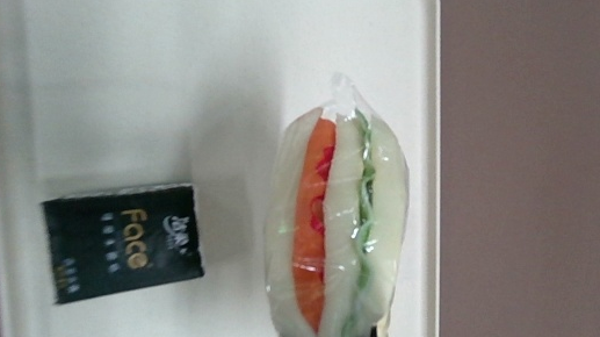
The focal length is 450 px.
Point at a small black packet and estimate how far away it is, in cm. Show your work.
Location: (122, 242)
Edge pixels: (117, 193), (130, 290)
Span in the image = sqrt((130 - 117)**2 + (290 - 193)**2) = 98 px
Actual span ~ 5.3 cm
Distance = focal length * actual span / span in the image = 450 * 5.3 / 98 = 24.3 cm
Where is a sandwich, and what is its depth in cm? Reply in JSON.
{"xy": [333, 237], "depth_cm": 14.7}
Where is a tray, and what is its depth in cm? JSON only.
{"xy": [128, 63], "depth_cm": 25.3}
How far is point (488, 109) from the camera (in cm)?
35.3
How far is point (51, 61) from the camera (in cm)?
23.8
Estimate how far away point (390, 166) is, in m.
0.163
